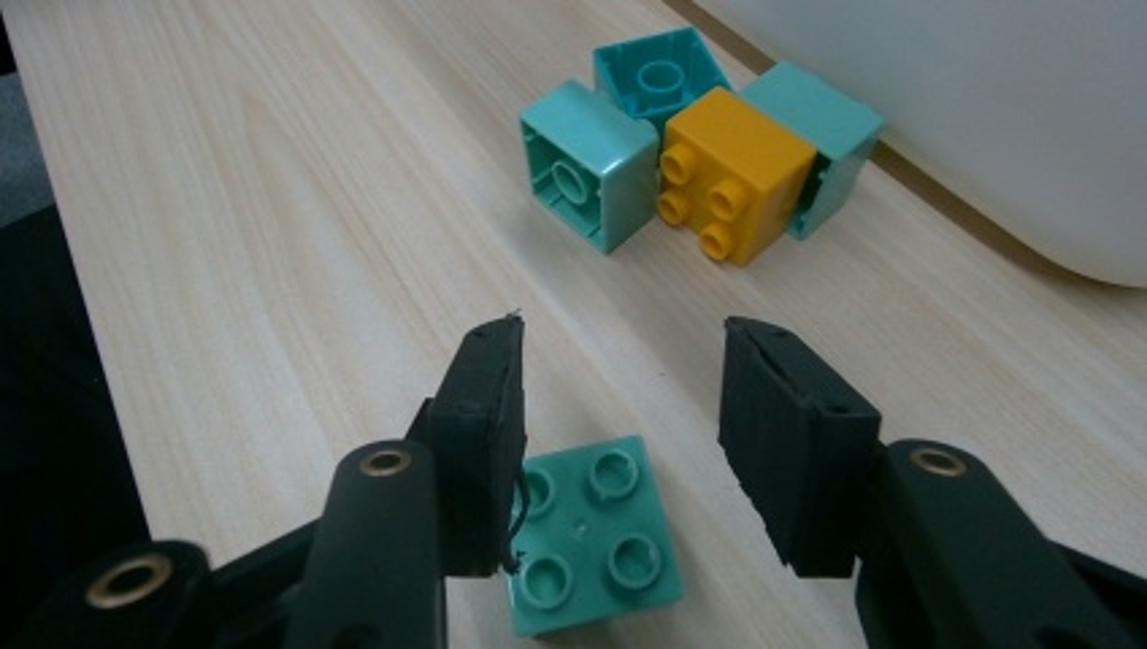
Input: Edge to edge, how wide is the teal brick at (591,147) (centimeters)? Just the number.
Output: 4.3
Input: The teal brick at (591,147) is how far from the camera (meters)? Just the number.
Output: 0.141
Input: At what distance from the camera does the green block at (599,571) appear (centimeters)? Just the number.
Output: 10.7
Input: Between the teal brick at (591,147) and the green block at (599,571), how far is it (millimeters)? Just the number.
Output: 94
